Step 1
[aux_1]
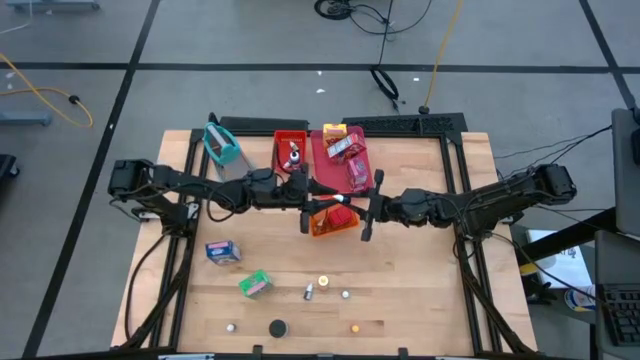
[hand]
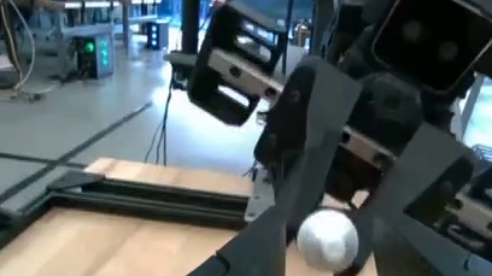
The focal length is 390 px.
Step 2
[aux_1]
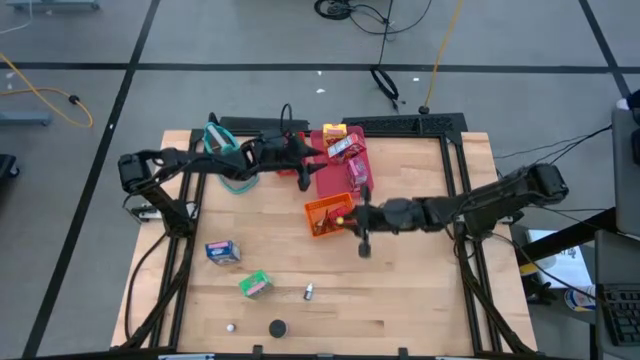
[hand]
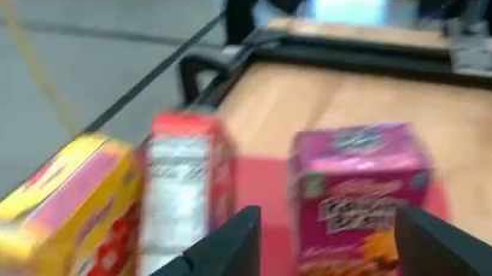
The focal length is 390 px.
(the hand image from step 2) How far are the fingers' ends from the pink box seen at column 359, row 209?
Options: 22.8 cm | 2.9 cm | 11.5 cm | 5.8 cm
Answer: 11.5 cm
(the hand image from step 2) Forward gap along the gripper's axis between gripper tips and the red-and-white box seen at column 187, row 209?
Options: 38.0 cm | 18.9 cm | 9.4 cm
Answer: 9.4 cm
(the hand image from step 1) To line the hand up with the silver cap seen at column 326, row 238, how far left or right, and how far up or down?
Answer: Left by 0.0 cm, then down by 0.5 cm
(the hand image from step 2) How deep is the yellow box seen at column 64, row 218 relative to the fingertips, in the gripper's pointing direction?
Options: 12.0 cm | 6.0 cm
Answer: 6.0 cm
